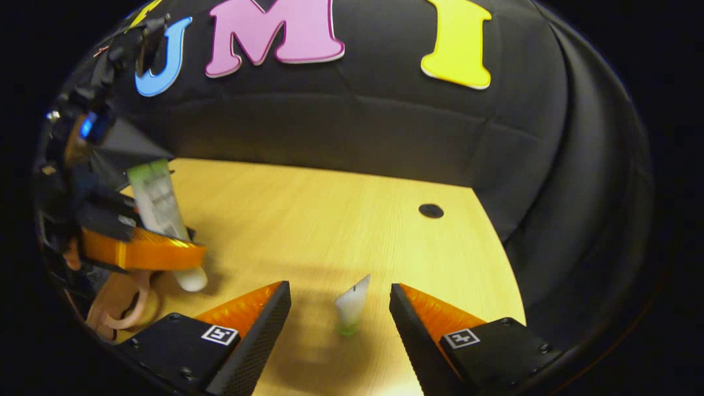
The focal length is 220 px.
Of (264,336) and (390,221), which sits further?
(390,221)

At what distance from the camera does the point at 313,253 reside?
315mm

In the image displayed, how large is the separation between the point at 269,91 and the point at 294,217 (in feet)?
1.112

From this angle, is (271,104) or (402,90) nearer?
(402,90)

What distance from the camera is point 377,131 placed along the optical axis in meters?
0.461

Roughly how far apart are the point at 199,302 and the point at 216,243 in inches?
5.32

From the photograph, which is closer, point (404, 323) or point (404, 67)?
point (404, 323)

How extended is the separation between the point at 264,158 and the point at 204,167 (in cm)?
22.9

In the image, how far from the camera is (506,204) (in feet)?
1.750

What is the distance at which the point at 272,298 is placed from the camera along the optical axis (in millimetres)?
112

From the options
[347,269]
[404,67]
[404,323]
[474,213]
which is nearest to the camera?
[404,323]

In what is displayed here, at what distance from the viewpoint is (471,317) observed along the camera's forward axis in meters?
0.085

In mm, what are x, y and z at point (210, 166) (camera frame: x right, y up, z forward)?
(-464, 120, 568)

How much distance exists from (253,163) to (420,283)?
22.76 inches

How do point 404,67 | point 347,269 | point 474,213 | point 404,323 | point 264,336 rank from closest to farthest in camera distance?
point 264,336 < point 404,323 < point 347,269 < point 404,67 < point 474,213

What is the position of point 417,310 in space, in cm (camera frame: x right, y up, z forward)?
(4.0, -7.6, 10.5)

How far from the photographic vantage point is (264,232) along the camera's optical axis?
1.140 ft

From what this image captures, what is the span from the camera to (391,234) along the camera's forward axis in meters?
0.358

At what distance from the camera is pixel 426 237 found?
355mm

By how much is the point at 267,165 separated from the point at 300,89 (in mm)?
284

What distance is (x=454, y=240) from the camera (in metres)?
0.347

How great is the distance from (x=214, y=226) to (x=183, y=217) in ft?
0.337

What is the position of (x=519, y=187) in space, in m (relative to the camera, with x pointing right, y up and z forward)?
(0.513, 0.036, 0.487)
